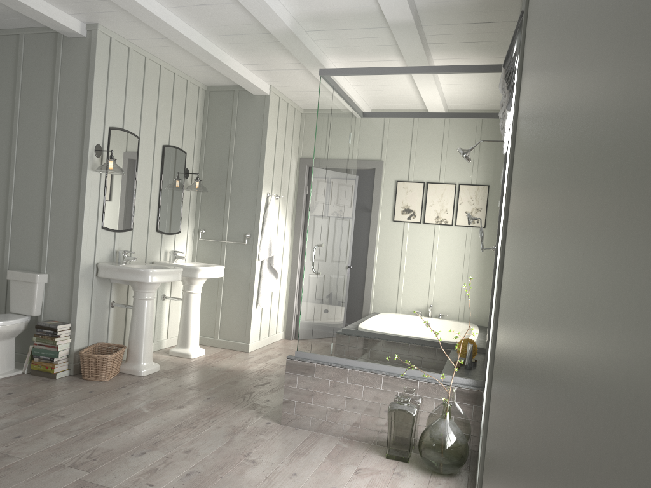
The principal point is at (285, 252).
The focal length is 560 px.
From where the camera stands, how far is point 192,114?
5.84 m

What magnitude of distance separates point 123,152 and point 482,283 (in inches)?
123

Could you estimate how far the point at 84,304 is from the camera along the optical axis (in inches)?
179

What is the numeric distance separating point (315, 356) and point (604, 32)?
11.5 ft

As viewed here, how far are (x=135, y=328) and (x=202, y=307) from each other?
1.43m

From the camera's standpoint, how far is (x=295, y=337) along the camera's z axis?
6.84 m

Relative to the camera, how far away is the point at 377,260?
3.55m

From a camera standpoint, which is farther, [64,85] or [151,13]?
[64,85]

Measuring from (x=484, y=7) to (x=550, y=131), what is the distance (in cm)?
349

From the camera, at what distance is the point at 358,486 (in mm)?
2897

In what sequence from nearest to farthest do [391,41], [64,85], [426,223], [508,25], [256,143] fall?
[426,223] → [508,25] → [391,41] → [64,85] → [256,143]

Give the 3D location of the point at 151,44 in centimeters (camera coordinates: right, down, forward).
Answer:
(-114, -177, 478)

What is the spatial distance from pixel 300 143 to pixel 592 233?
262 inches

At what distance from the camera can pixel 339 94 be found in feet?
11.9

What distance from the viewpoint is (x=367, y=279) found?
3.57 metres

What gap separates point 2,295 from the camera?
186 inches

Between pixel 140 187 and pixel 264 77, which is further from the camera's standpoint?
pixel 264 77

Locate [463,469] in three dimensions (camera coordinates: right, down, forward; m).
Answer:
(1.02, 1.25, 3.23)

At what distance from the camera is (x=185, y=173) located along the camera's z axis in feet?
19.1

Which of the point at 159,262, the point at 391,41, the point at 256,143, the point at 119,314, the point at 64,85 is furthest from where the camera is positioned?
the point at 256,143

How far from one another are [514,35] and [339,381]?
226 centimetres

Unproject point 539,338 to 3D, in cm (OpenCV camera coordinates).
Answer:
(19, 6, 41)

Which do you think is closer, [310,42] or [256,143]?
[310,42]
